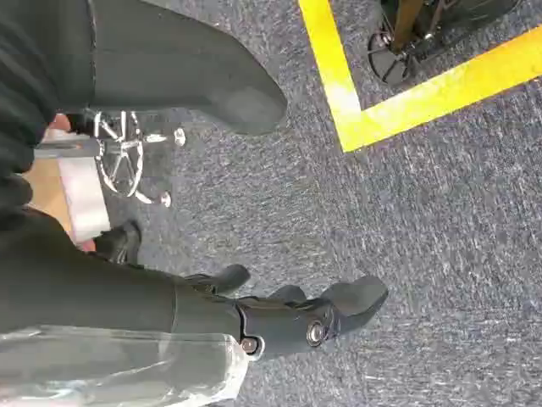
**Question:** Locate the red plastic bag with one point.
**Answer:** Red plastic bag not found

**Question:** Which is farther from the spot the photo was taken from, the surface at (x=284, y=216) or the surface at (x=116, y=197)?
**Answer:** The surface at (x=116, y=197)

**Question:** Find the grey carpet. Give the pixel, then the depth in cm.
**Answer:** (x=478, y=254), 57.4 cm

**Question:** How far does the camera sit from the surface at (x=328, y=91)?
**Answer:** 72.5 cm

